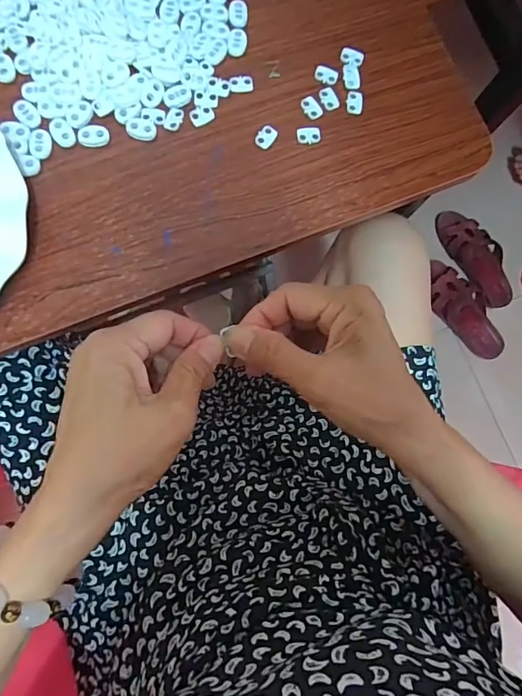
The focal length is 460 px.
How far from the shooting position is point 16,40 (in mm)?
352

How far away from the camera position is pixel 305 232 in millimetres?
365

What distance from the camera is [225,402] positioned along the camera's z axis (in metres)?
0.576

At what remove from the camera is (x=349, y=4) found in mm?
390

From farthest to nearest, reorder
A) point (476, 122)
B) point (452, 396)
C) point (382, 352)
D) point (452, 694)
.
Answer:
1. point (452, 396)
2. point (476, 122)
3. point (382, 352)
4. point (452, 694)

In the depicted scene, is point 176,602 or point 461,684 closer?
point 461,684

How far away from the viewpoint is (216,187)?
363 mm

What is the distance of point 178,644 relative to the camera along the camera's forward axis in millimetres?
319

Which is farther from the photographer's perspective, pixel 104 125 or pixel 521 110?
pixel 521 110

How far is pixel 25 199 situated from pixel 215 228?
0.135 metres

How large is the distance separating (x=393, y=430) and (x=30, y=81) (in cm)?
36.6

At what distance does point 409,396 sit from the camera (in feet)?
0.828

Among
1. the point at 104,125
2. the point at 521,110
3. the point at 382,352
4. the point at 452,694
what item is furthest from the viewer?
the point at 521,110

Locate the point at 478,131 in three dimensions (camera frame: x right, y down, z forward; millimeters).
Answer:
(182, -182, 384)

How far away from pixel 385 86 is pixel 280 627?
0.411 meters

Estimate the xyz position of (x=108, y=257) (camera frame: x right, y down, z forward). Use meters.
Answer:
(-0.115, -0.068, 0.344)

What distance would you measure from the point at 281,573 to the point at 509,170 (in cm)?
102.1

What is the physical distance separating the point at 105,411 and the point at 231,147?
0.245 metres

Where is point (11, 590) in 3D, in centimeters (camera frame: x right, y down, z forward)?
(-11.2, 10.9, 20.5)

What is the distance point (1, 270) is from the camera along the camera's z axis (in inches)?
12.35

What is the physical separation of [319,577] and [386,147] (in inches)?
13.36

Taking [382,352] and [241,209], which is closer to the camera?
[382,352]

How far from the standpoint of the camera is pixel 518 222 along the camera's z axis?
3.325 ft
